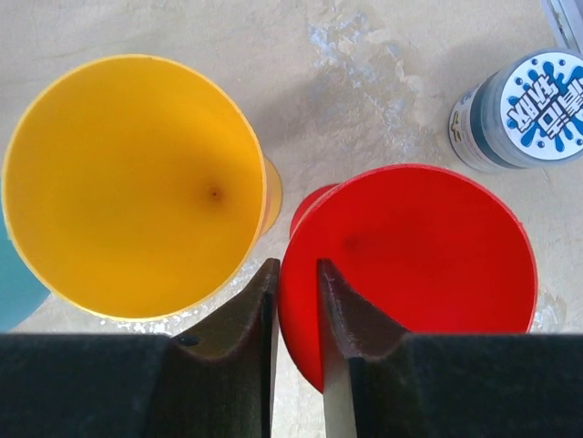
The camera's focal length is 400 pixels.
depth reading for point column 167, row 84: 13.5 cm
point column 280, row 132 z distance from camera: 28.5 cm
depth to point column 172, row 159: 19.6 cm
range point column 280, row 132 to point column 420, row 280: 16.5 cm
nearer the camera, point column 244, row 408 or point column 136, row 308: Point column 244, row 408
point column 420, row 280 or point column 574, row 96 nearer camera: Point column 420, row 280
